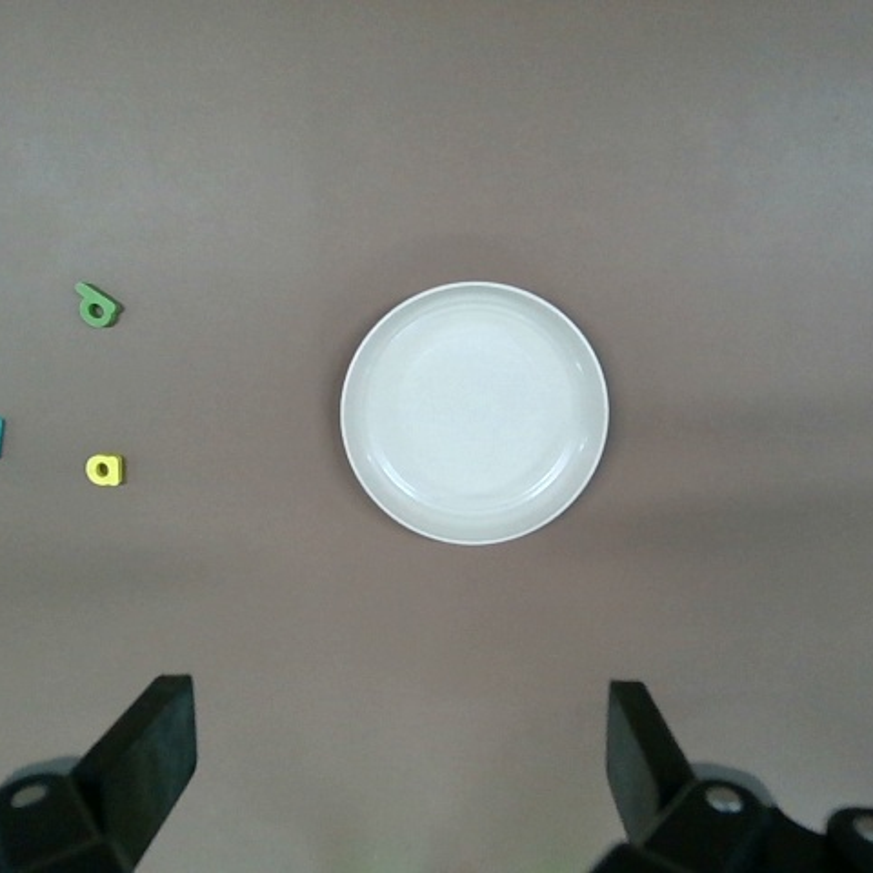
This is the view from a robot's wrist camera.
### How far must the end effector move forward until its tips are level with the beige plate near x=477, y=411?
39 centimeters.

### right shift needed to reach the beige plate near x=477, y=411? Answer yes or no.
yes

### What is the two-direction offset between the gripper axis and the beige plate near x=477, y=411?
Right 3 centimeters, then up 4 centimeters.

